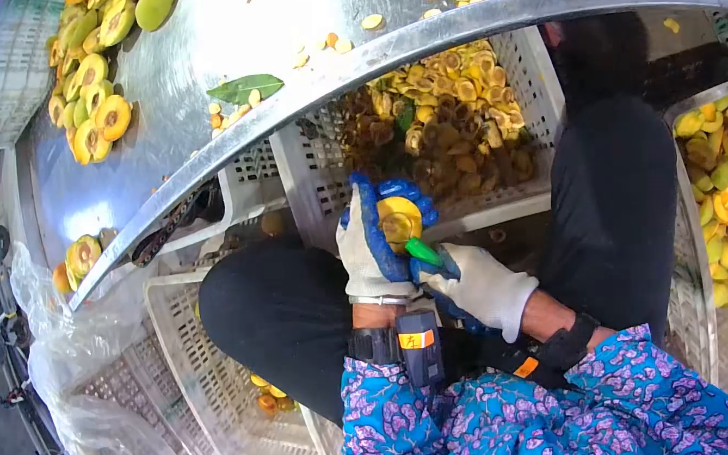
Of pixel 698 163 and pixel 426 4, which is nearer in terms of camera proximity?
pixel 426 4

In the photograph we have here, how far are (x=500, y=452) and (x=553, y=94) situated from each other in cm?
35.8

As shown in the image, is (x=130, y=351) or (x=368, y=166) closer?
(x=368, y=166)

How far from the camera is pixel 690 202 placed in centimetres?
26.3

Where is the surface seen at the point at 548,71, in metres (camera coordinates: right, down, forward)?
(0.192, -0.183, 0.304)

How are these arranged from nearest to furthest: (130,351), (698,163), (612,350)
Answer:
(612,350) → (698,163) → (130,351)

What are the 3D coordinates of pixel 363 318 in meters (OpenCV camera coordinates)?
(-0.002, 0.087, 0.314)

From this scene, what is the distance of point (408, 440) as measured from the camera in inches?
10.12

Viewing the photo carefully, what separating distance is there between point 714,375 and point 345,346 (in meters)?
0.59

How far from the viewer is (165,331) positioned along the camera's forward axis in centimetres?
62.5

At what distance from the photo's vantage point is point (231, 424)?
735mm

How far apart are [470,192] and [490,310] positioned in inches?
11.63

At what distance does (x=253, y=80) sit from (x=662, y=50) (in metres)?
0.76

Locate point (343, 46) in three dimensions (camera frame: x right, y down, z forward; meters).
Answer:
(-0.023, -0.149, 0.246)

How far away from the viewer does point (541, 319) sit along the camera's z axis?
244 millimetres

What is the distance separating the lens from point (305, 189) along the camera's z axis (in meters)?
0.45

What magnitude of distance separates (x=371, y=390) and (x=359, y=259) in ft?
0.40

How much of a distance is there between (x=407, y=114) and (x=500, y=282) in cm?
37.9

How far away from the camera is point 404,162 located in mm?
563

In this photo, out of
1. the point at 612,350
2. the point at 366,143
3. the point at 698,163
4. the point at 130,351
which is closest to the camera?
the point at 612,350

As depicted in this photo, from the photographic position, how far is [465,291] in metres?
0.28

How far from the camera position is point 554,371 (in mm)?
254

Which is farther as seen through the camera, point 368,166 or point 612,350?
point 368,166
